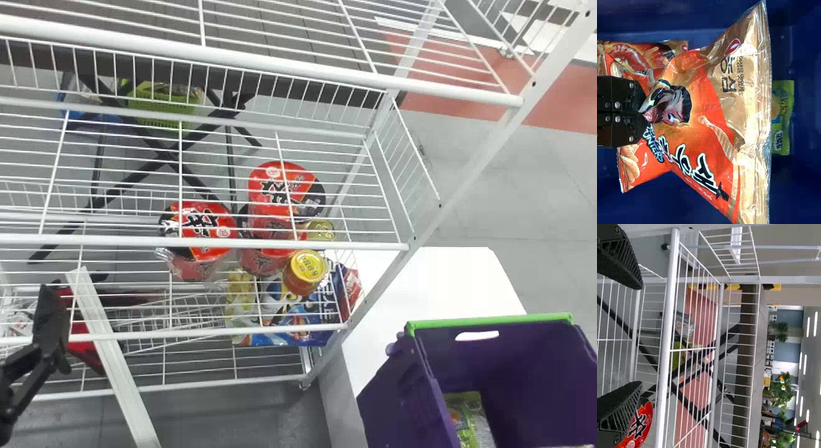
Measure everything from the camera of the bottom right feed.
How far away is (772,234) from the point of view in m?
1.44

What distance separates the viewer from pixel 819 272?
51.28 inches

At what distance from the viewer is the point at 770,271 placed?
143.8 cm

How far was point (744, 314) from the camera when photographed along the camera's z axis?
446 mm

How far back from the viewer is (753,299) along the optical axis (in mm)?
452
